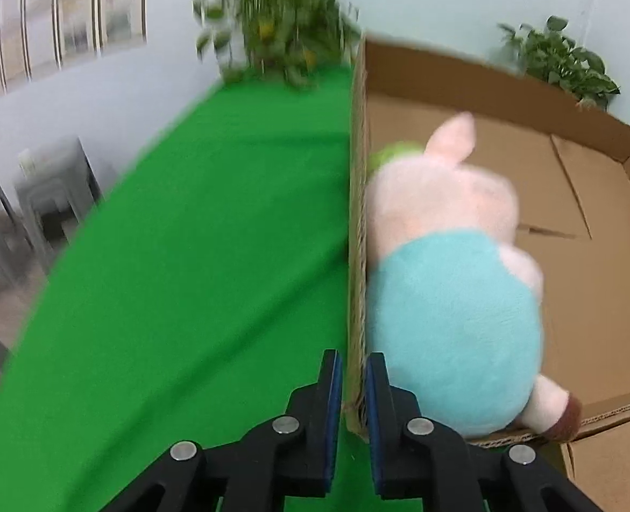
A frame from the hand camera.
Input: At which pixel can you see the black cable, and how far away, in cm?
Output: No black cable visible
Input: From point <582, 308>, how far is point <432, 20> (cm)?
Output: 109.7 cm
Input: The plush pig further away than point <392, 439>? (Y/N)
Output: Y
